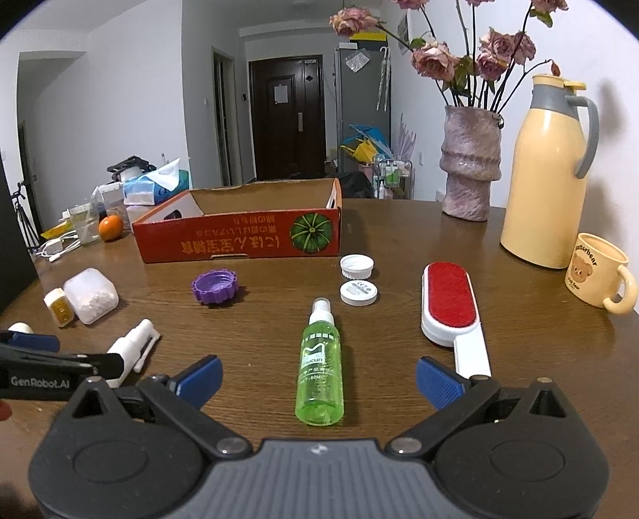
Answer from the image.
[request] how wide the green spray bottle is? Reply in plain English.
[reply] Looks like 0.030 metres.
[request] Pick the nearer of the red lint brush and the vase. Reply in plain English.
[reply] I'd say the red lint brush.
[request] Please tell me the depth of the green spray bottle as seen from the camera. Reply in plain English.
[reply] Maybe 0.196 metres.
[request] How far from the red lint brush at [451, 311] is the green spray bottle at [322, 373]? Reply in plain English.
[reply] It comes to 0.137 metres.
